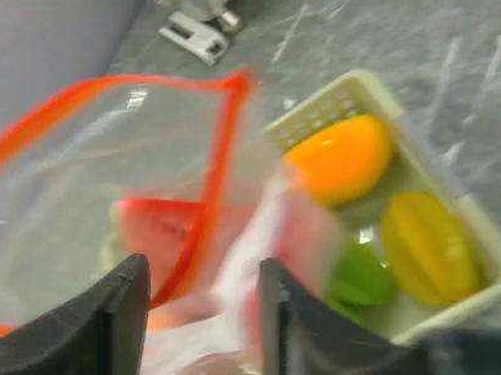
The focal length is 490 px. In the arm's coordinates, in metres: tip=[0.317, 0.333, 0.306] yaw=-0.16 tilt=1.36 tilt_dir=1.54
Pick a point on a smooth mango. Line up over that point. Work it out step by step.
Smooth mango: at (343, 159)
Going straight down, the gripper lands at: (412, 366)
Offset right in the picture ≈ -0.019 m
Offset up in the picture ≈ 0.162 m
Picture right, in the arm's axes = (cos(yaw), sin(yaw)) = (cos(-0.16), sin(-0.16)) = (0.987, -0.159)
Picture up, in the arm's axes = (-sin(yaw), cos(yaw)) = (0.159, 0.987)
Move = offset right * picture right + offset up * picture up = -0.019 * (0.987, -0.159) + 0.162 * (0.159, 0.987) = (0.007, 0.163) m
New position = tip + move = (0.317, 0.333) + (0.007, 0.163) = (0.324, 0.496) m
Distance to move = sqrt(0.007^2 + 0.163^2) = 0.163 m
Lined up before moving (within 0.02 m)? 0.163 >= 0.02, so no
